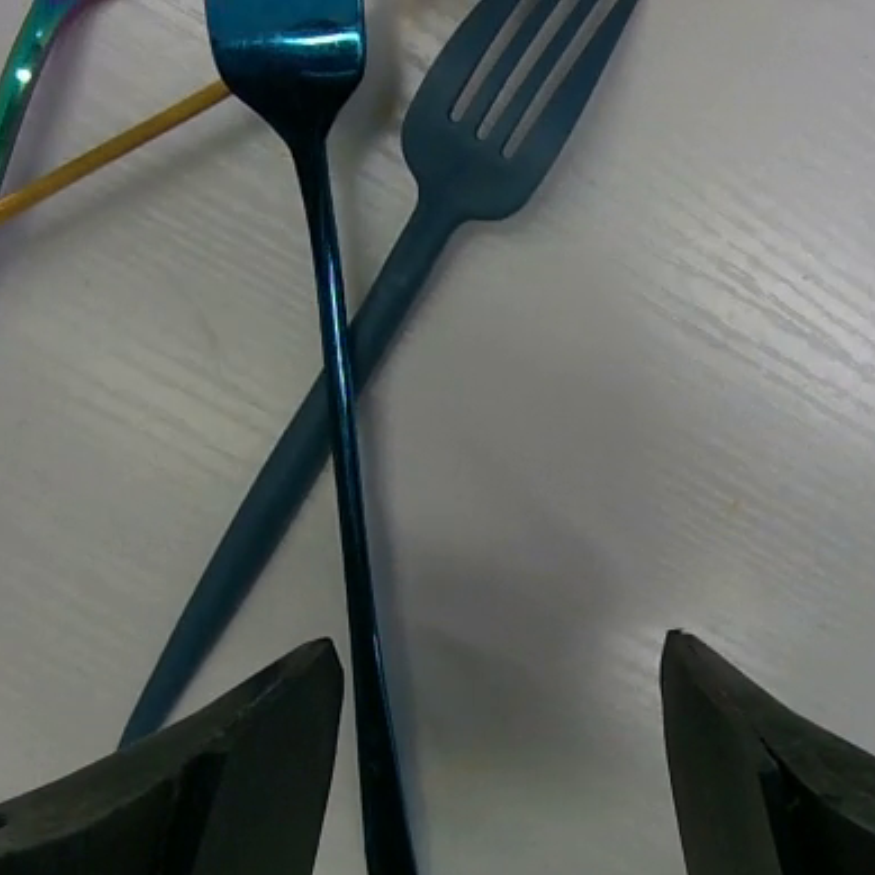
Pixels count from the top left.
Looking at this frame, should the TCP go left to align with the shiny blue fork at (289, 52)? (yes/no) yes
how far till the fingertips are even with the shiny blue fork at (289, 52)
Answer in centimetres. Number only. 5.6
